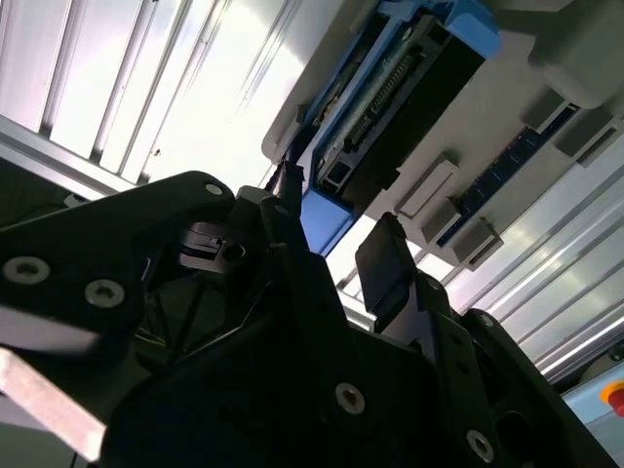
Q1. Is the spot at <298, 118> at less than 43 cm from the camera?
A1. Yep

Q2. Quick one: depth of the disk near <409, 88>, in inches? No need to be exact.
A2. ~5 in

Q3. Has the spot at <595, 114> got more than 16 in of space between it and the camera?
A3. Nope

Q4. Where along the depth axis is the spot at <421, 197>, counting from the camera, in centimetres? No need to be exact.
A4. ~30 cm

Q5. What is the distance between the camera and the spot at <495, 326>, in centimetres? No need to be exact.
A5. ~12 cm

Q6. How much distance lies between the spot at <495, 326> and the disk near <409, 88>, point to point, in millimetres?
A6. ~81 mm

